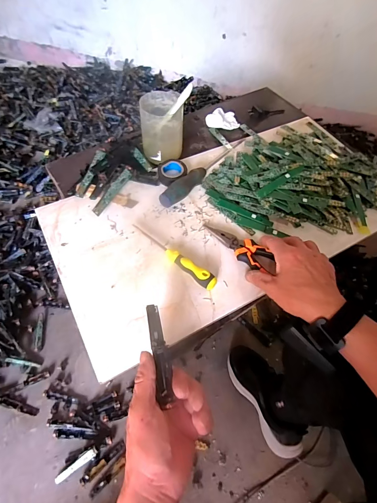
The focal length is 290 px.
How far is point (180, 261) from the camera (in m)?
0.42
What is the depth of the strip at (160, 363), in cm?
31.1
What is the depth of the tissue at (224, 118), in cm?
63.1
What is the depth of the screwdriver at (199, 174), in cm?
52.0
